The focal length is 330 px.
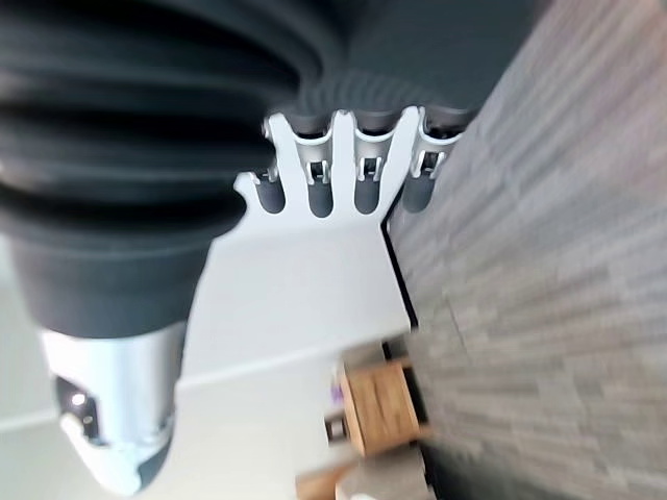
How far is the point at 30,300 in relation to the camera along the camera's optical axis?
74 millimetres

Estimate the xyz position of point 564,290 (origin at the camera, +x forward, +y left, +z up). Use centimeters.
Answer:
(86.0, -63.7, -6.1)

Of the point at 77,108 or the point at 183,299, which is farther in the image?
the point at 183,299

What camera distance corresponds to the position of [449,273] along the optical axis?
1350mm

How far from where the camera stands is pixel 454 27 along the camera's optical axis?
0.067 m

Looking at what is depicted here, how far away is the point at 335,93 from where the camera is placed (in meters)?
0.081

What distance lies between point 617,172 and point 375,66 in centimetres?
88.6

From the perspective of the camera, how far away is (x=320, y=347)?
1598mm

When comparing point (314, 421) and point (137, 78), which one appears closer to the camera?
point (137, 78)

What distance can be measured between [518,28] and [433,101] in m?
0.023

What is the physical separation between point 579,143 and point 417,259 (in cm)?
88.8

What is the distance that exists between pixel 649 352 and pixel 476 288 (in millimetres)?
538

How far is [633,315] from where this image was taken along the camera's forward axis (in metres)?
0.707

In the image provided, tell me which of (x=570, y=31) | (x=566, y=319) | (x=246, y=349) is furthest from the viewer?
(x=246, y=349)

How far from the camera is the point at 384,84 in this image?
80mm

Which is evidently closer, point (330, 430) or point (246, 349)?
point (246, 349)

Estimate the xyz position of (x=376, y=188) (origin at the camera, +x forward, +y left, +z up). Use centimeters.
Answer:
(16.7, -2.9, 4.0)

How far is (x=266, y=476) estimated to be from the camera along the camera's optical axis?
183.7 cm

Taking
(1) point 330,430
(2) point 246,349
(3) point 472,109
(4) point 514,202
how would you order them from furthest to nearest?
(1) point 330,430 → (2) point 246,349 → (4) point 514,202 → (3) point 472,109

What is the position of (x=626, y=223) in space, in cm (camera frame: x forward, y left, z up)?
(69.3, -64.7, 9.1)

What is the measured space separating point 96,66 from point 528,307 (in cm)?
115.1

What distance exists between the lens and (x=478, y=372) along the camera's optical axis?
1.277 metres

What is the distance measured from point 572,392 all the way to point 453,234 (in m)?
0.627
